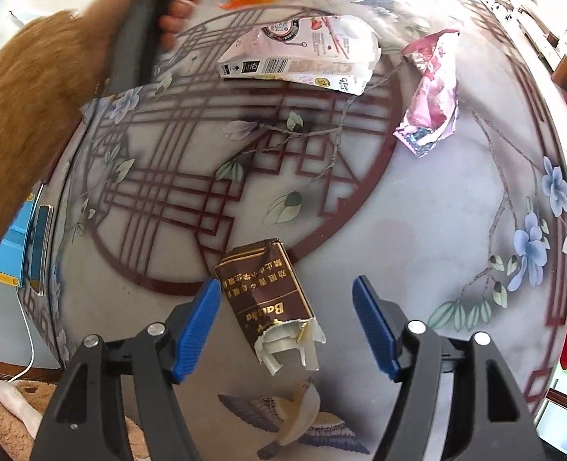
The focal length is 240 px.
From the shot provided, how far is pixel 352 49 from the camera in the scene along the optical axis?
15.9 cm

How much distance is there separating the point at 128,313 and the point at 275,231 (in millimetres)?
171

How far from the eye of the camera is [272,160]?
0.194 m

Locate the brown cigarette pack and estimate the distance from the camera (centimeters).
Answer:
(267, 298), 14.1 centimeters

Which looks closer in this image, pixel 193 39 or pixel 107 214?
pixel 107 214

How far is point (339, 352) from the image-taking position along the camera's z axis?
152 millimetres

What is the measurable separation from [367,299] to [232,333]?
115mm

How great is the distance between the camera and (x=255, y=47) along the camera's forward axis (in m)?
0.193

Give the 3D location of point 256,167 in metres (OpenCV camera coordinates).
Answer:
(-0.023, -0.052, 0.196)

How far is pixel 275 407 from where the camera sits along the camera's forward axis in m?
0.151

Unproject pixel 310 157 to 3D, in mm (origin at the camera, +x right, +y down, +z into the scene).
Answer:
(22, -59, 187)

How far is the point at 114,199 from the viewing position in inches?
9.13

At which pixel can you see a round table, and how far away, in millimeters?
(427,223), 156 millimeters

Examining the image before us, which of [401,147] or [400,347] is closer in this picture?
[400,347]

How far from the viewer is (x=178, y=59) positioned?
27.0cm

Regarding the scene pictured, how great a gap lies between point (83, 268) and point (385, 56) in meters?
0.434

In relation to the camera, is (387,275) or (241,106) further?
(241,106)

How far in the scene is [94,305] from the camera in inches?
8.27

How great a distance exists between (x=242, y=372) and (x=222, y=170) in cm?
16.8
